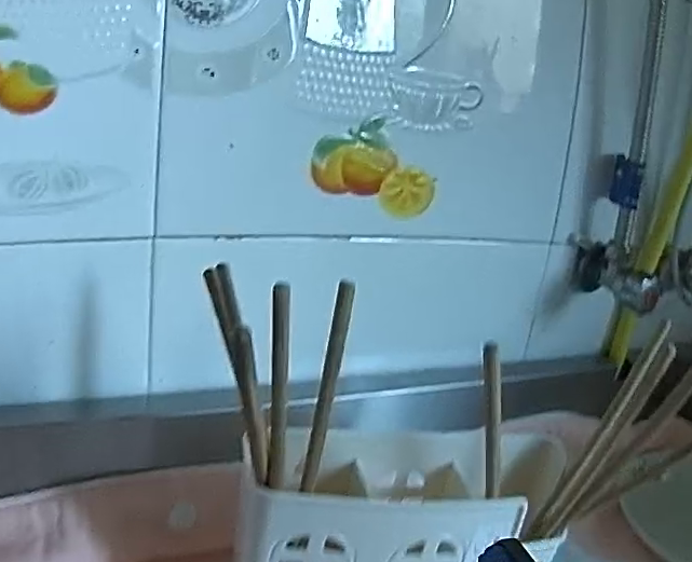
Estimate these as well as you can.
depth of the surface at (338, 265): 18 inches
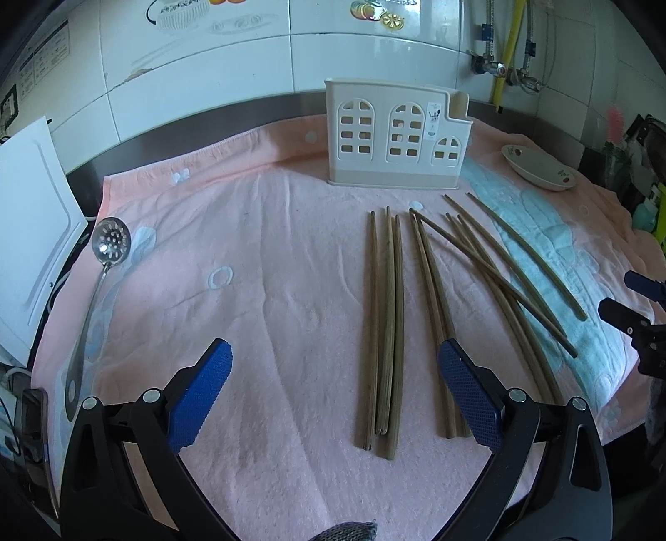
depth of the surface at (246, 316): 8 inches
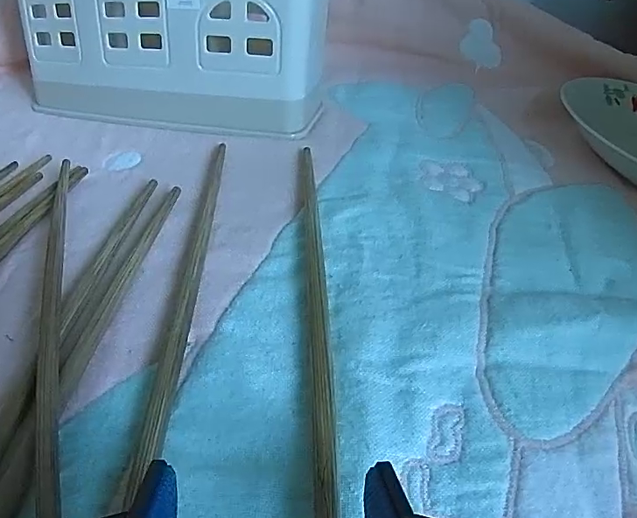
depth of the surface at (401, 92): 15 inches
